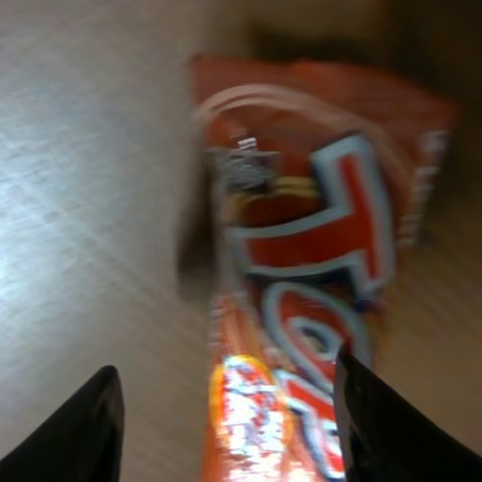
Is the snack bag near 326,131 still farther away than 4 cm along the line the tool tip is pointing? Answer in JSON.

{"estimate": false}

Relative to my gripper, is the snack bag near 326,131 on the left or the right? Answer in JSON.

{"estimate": "right"}

